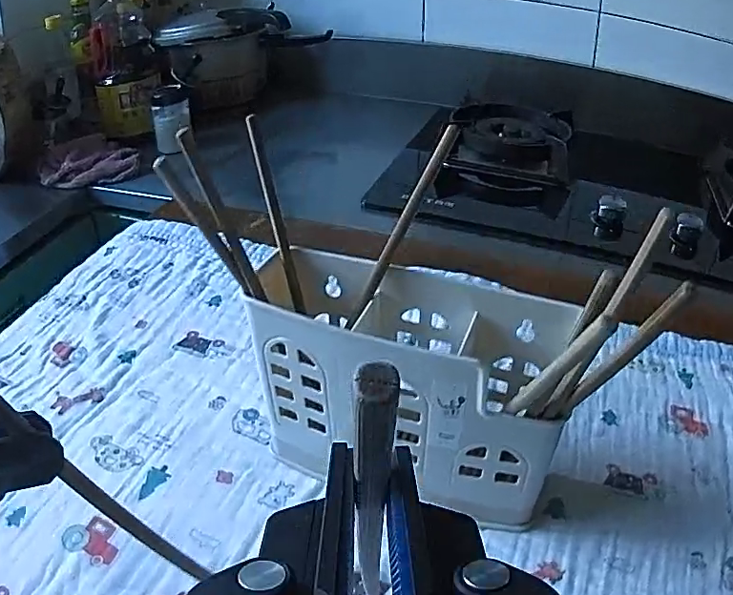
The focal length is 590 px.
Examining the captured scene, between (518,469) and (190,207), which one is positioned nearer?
(190,207)

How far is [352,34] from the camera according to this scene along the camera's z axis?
3.620ft

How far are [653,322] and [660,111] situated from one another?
3.002 ft

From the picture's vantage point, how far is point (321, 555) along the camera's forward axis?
82mm

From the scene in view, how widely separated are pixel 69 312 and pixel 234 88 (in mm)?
651

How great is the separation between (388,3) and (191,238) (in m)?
0.674

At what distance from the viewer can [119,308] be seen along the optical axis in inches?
21.96

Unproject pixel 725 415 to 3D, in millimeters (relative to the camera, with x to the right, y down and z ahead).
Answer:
(308, 98, 429)

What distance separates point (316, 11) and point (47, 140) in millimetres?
586

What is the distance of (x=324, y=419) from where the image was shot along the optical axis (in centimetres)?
35.7

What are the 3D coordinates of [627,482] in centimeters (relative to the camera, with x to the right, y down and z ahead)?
(19.0, 13.3, 38.3)

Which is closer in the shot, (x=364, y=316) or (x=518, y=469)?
(x=518, y=469)

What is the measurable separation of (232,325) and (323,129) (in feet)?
1.819

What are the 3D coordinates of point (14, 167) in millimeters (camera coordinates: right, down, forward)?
(-612, -232, 879)

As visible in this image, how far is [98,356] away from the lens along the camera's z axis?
498mm

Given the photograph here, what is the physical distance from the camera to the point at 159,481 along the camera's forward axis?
0.385 meters

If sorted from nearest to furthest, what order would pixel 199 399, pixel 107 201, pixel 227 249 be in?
1. pixel 227 249
2. pixel 199 399
3. pixel 107 201

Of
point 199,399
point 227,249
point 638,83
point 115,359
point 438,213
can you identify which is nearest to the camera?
point 227,249

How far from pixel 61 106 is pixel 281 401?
2.630ft

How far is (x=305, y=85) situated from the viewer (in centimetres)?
117.0

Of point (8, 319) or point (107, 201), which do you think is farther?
point (107, 201)

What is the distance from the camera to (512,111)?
3.025ft

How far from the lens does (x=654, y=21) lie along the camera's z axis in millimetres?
874
